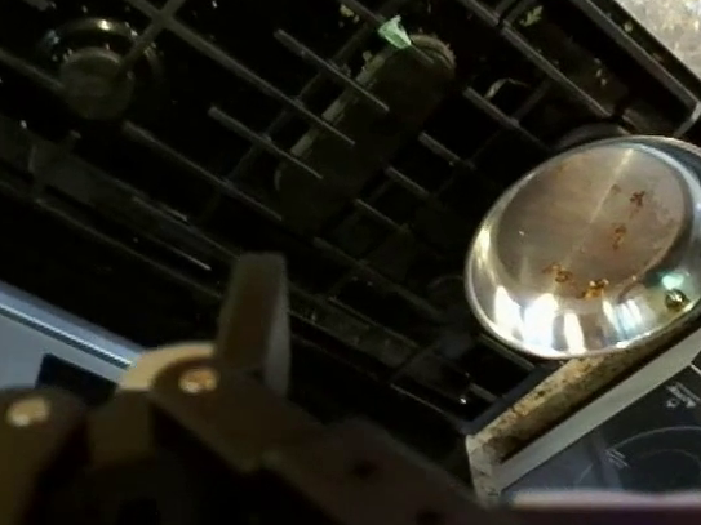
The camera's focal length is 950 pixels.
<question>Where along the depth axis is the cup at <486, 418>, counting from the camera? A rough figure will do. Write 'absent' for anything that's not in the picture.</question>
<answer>absent</answer>
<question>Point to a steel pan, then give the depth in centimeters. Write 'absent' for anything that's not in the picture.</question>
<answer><603, 232>, 93 centimeters</answer>
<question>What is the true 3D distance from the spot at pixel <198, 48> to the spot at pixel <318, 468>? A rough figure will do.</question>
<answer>That's roughly 71 centimeters.</answer>
